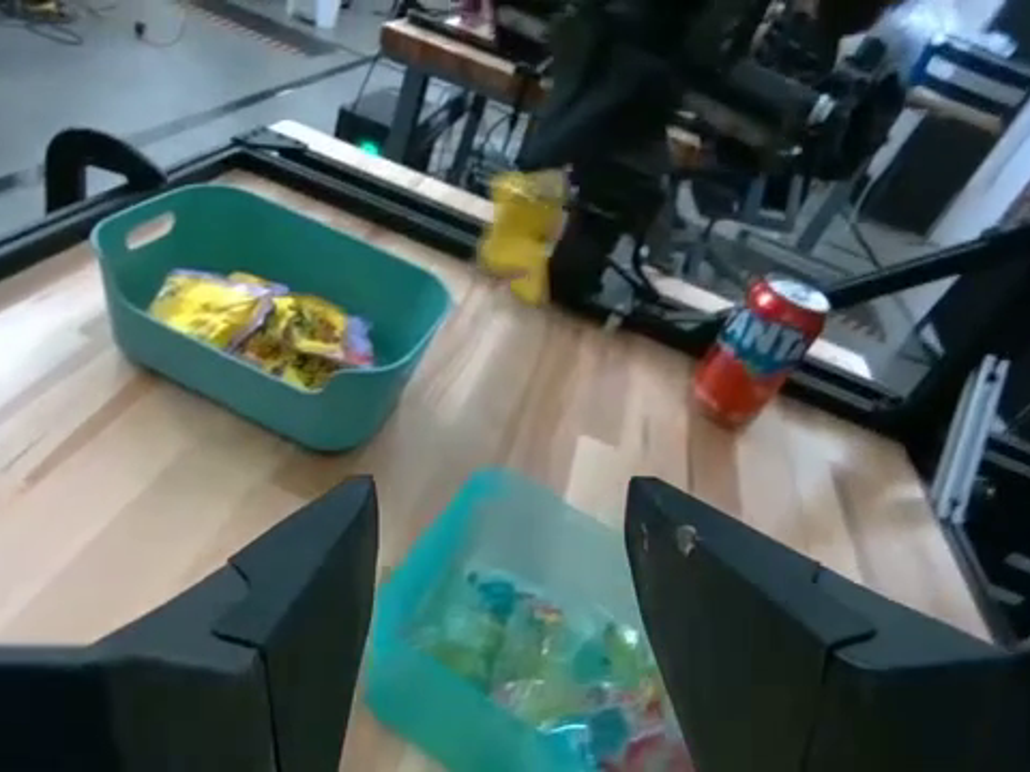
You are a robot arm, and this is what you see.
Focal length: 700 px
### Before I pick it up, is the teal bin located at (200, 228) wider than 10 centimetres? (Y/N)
Y

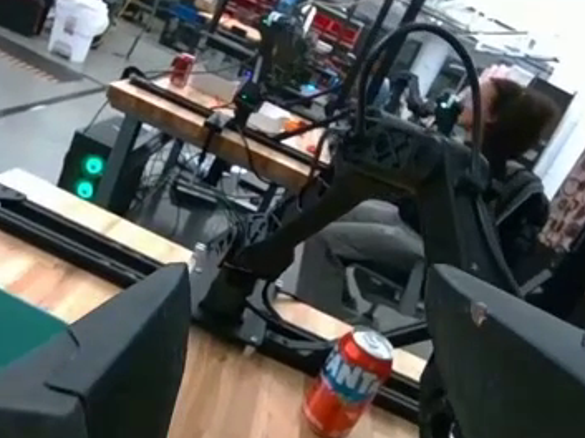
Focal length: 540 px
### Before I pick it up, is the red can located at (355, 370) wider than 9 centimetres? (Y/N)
N

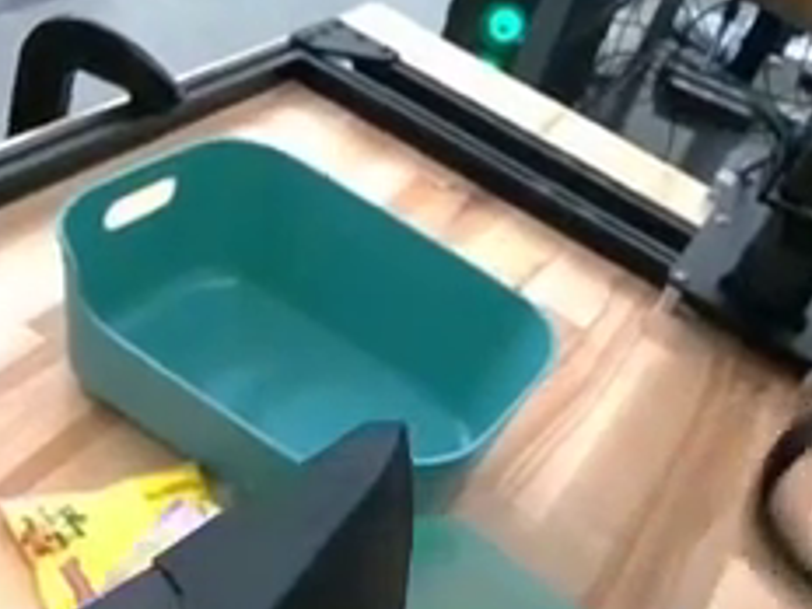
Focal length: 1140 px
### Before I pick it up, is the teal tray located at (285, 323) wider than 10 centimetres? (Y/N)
Y

